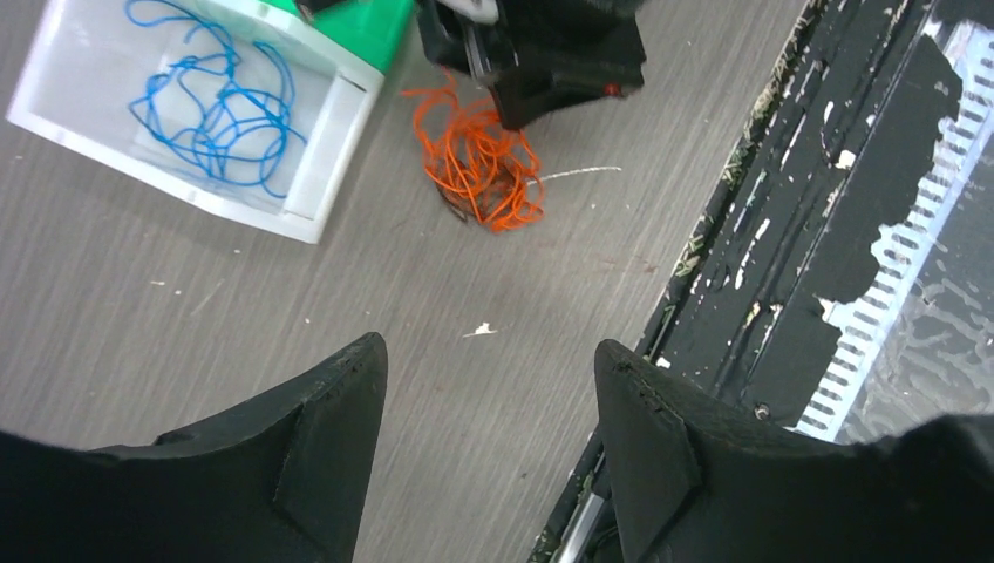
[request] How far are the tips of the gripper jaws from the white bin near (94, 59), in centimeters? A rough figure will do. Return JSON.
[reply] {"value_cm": 34}
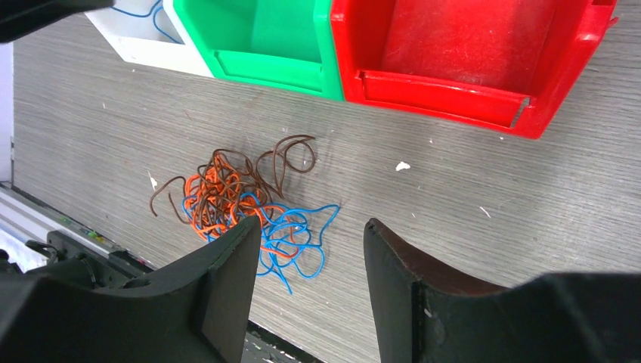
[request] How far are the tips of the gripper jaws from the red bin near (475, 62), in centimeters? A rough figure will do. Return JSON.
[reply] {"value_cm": 16}
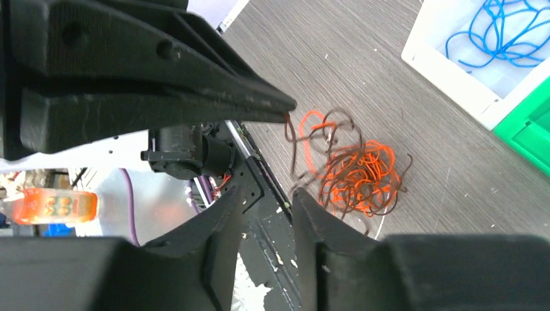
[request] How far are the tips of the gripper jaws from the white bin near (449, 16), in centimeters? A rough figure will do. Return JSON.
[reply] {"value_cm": 28}
